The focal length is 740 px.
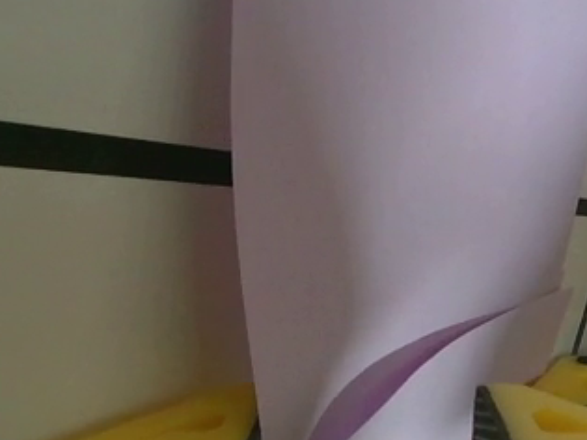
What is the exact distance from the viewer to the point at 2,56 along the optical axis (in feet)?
0.210

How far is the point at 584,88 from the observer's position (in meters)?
0.134

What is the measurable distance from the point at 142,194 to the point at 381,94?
0.111ft

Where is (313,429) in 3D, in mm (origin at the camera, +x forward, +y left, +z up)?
(101, -3, -27)

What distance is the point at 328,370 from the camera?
10.0 cm

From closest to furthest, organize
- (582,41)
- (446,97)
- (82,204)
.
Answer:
(82,204), (446,97), (582,41)

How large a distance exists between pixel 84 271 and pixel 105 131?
0.014m

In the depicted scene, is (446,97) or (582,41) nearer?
(446,97)

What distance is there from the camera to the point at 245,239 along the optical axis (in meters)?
0.087

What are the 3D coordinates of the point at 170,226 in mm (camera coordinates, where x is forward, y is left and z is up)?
(82, 13, -1)

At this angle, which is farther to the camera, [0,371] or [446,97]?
[446,97]

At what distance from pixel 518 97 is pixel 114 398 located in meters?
0.076

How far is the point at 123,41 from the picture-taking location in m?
0.071

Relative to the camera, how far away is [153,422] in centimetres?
8.3

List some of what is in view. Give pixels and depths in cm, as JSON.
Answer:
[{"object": "paper", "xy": [431, 32], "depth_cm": 9.7}]

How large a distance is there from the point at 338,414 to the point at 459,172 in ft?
0.129

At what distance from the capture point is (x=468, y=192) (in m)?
0.114

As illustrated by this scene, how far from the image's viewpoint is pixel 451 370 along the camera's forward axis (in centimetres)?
12.2
